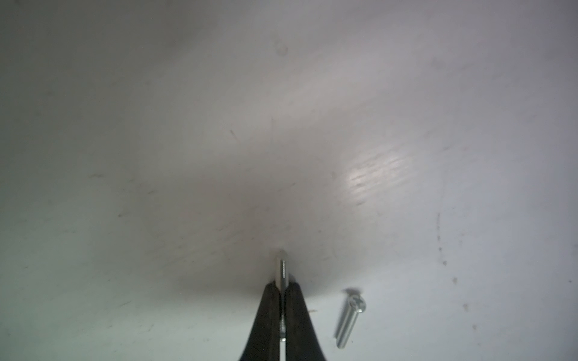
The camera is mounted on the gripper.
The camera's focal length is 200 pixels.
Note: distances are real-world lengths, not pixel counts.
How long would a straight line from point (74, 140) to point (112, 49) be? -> approximately 3.5 cm
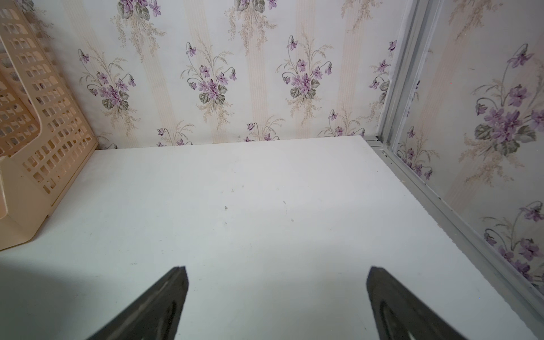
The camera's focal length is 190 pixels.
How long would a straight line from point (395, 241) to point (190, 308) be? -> approximately 24.8 cm
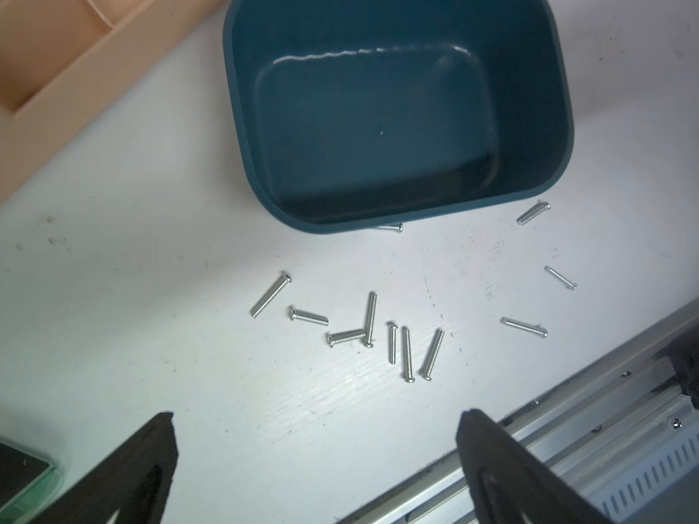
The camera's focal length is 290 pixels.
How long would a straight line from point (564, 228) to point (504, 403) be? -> approximately 17.1 cm
